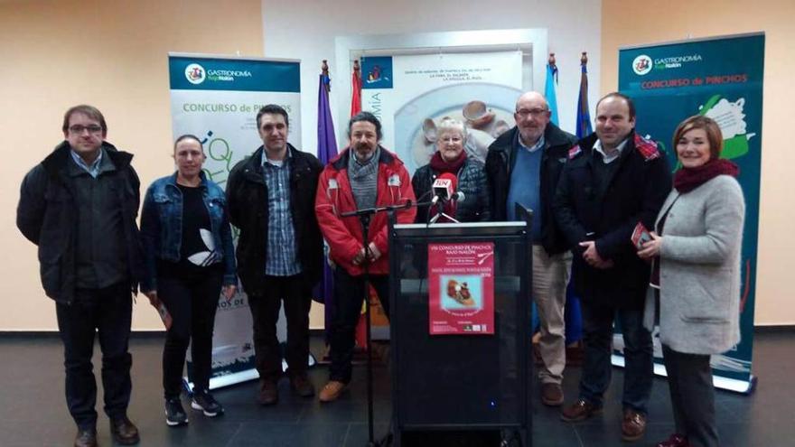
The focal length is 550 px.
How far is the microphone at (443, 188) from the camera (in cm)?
230.3
